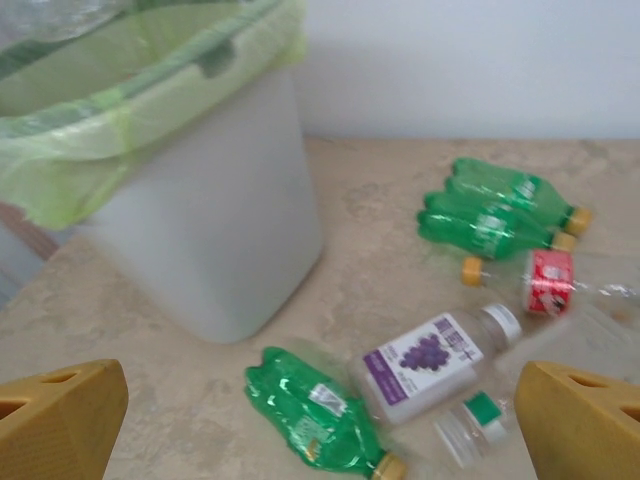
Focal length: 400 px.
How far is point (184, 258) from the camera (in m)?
0.322
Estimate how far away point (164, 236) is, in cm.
29.8
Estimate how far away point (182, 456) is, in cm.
37.3
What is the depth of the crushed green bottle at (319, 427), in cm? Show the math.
Physical size ≈ 6.6 cm
Edge pixels: (295, 452), (352, 396)
Size in the image = √((352 − 295)² + (452 − 396)²) = 80 px
Depth = focal length × physical size ÷ size in the image = 400 × 6.6 ÷ 80 = 33.0 cm
